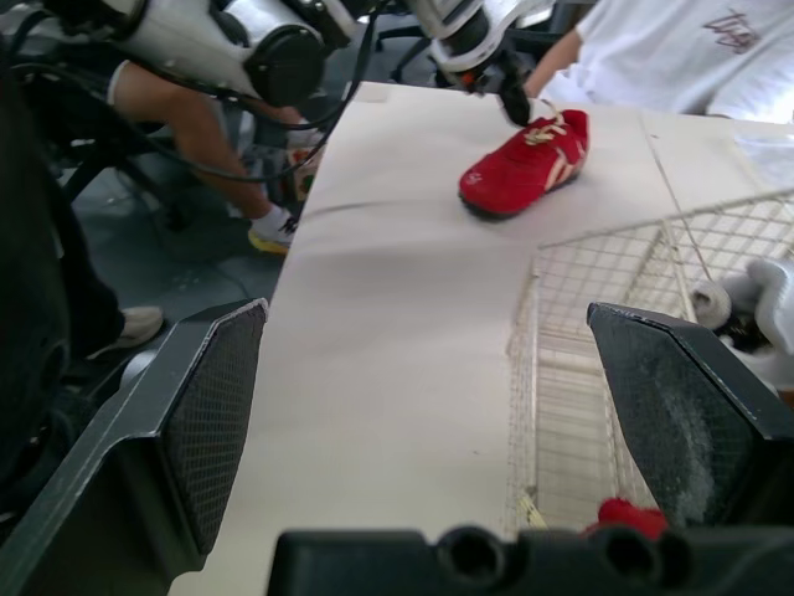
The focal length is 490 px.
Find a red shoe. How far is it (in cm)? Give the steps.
Position in the image: (544, 155)
Opposite edges: (511, 137), (545, 191)
Size in the image = √((545 - 511)² + (191 - 137)²) = 64 px
Physical size ≈ 6.4 cm
Distance = focal length × physical size / size in the image = 490 × 6.4 / 64 = 49.0 cm
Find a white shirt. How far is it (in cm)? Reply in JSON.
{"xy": [685, 56], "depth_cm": 82.1}
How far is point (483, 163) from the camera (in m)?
0.47
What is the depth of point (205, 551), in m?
0.07
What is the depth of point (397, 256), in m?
0.43
